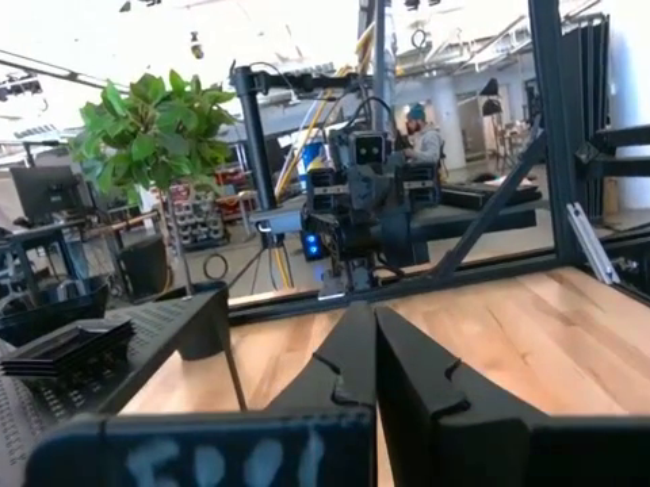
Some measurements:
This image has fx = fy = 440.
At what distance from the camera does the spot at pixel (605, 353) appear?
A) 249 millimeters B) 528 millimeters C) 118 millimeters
B
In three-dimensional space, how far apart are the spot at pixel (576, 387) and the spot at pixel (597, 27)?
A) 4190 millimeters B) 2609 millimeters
A
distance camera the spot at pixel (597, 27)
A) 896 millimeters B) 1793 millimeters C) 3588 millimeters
C
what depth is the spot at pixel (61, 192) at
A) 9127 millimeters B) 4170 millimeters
B
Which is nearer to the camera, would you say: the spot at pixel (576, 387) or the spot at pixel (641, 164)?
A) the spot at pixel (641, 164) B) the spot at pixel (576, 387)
B
